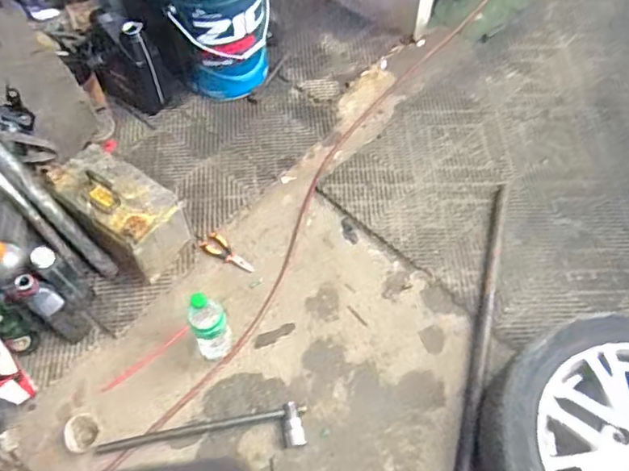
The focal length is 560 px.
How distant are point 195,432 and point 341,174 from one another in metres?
0.770

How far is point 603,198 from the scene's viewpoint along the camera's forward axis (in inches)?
57.68

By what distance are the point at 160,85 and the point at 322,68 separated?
1.634 ft

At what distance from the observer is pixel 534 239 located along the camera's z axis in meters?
1.428

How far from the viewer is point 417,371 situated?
1.301 meters

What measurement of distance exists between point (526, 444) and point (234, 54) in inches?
47.77

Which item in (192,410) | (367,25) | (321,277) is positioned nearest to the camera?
(192,410)

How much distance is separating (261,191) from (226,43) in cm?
41.5

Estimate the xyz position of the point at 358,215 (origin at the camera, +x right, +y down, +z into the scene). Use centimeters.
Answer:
(11.7, -5.3, 150.9)

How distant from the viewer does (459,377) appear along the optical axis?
1294 mm

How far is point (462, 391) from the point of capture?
127.6 cm

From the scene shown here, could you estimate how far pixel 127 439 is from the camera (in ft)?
3.985

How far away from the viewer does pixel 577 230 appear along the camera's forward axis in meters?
1.434

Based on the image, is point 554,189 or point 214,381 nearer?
point 214,381

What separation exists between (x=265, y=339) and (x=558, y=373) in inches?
25.38

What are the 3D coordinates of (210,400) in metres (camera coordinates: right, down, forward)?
(-0.235, 0.373, 1.270)

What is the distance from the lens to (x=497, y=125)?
1.599 m

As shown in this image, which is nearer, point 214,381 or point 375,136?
point 214,381

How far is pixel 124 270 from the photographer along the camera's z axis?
4.545 feet

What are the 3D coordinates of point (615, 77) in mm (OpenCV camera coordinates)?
(883, -463, 1648)

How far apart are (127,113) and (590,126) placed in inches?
52.38

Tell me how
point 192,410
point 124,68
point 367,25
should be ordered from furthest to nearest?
point 367,25 > point 124,68 > point 192,410

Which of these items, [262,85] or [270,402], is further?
[262,85]
